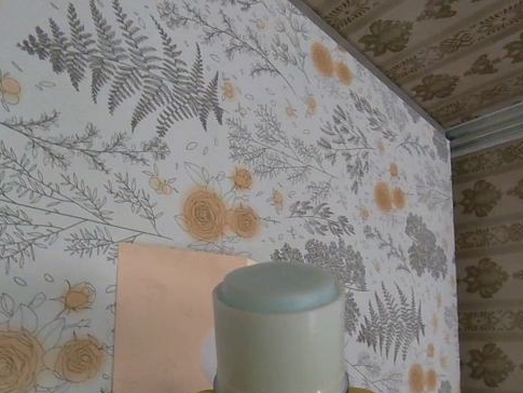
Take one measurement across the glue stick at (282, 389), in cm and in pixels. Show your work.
Actual size ≈ 2.3 cm
Opposite edges: (216, 391), (346, 389)
Size in the image = √((346 − 216)² + (391 − 389)²) = 130 px
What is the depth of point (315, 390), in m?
0.069
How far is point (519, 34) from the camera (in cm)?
54.1
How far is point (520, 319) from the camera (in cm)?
64.5
